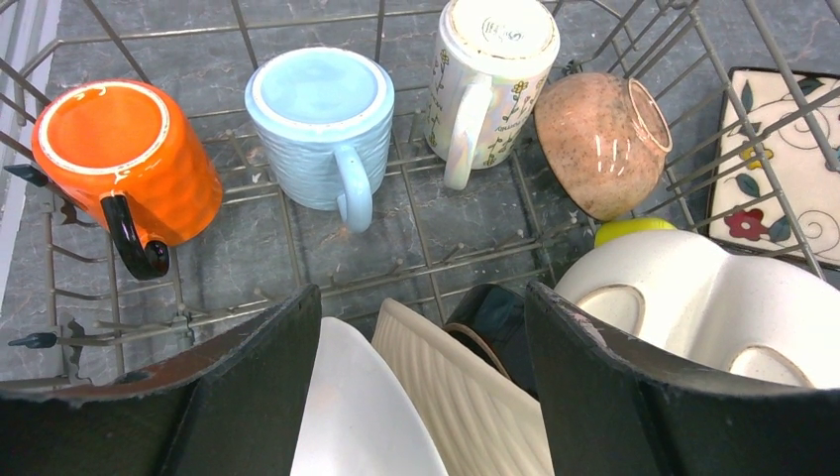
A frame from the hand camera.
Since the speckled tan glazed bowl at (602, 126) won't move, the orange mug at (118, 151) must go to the right in the image to meet it.
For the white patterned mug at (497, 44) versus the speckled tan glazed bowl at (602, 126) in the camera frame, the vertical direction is up.
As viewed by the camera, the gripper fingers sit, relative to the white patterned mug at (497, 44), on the left.
